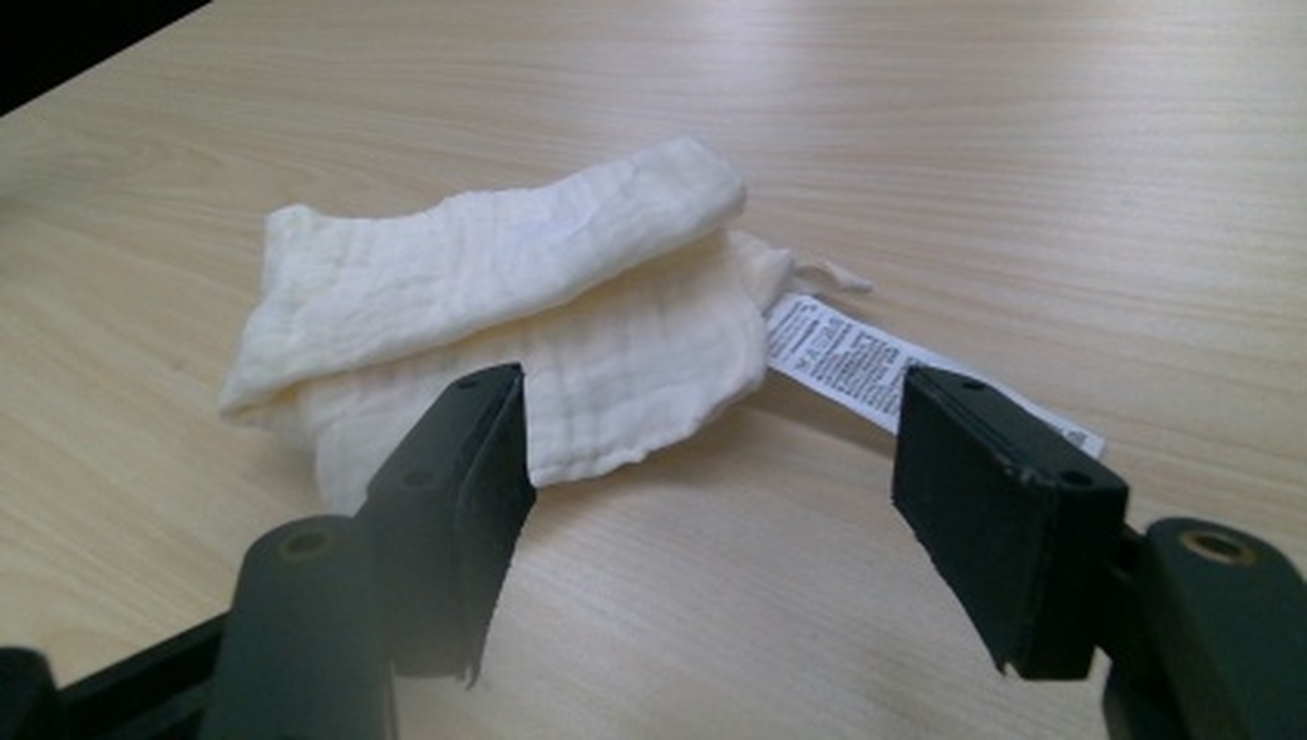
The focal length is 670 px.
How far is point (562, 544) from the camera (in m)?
0.163
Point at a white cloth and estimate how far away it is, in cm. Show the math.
Pixel: (584, 279)
Opposite edges: (230, 379), (783, 282)
Size in the image = sqrt((783 - 230)^2 + (379 - 282)^2) = 561 px
Actual size ≈ 15.5 cm
Distance = focal length * actual size / size in the image = 670 * 15.5 / 561 = 18.5 cm
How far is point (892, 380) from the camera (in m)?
0.167
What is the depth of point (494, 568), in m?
0.080
